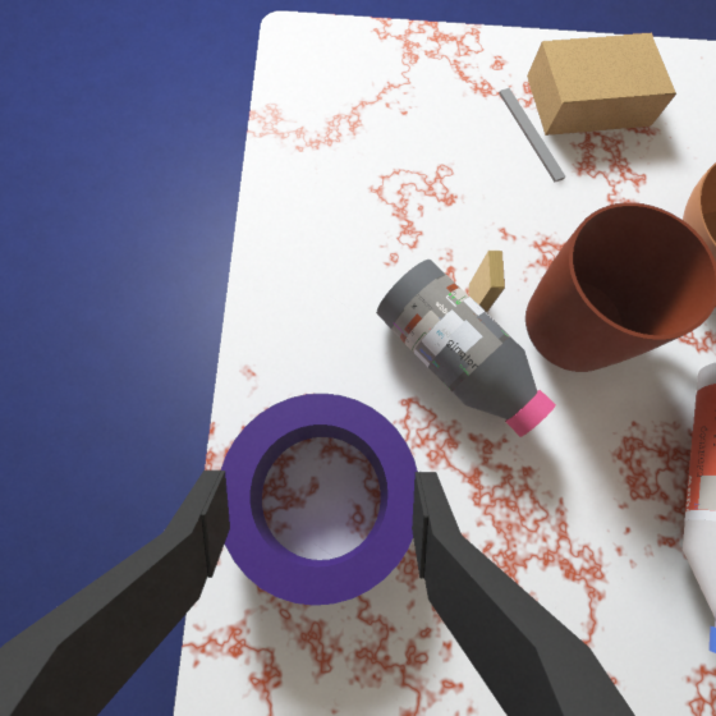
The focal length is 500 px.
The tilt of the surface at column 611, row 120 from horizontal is 90°.
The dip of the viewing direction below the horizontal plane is 72°.
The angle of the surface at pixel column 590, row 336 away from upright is 3°.
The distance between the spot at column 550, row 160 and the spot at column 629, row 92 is 7.4 centimeters.
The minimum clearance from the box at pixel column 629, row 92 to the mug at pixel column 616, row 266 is 12.7 centimeters.
